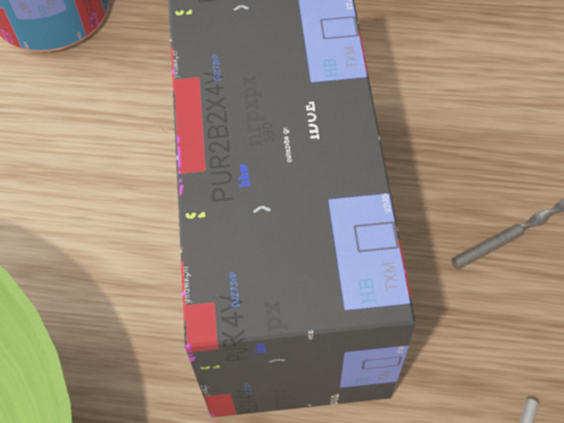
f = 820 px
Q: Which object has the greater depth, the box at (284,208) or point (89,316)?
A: point (89,316)
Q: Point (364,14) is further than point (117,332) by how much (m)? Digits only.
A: 0.07
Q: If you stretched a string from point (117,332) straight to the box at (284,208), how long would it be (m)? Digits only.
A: 0.10
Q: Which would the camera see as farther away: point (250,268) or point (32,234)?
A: point (32,234)
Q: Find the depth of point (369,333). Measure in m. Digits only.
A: 0.22
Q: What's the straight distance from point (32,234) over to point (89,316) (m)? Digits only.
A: 0.04
